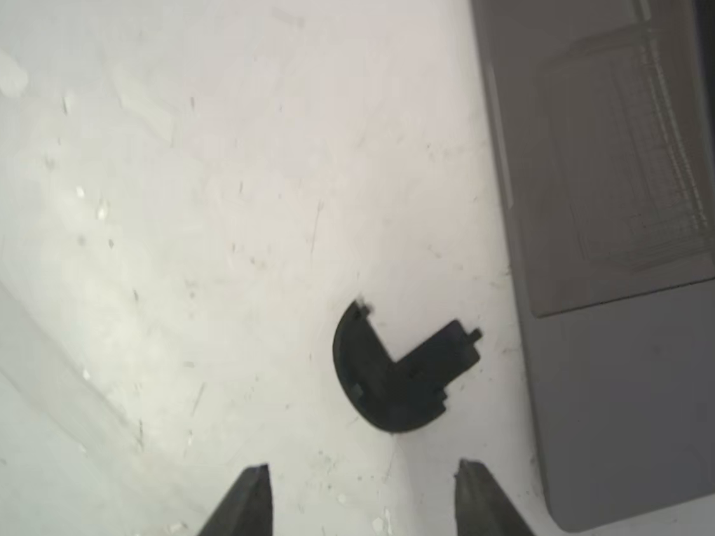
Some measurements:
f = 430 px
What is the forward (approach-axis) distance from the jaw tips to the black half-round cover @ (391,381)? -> 7.0 cm
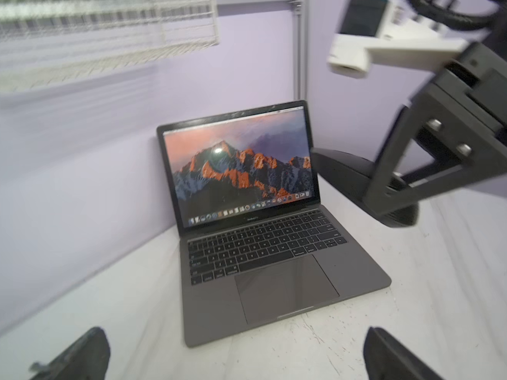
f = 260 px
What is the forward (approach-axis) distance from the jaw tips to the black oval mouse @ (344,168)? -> 12.8 cm
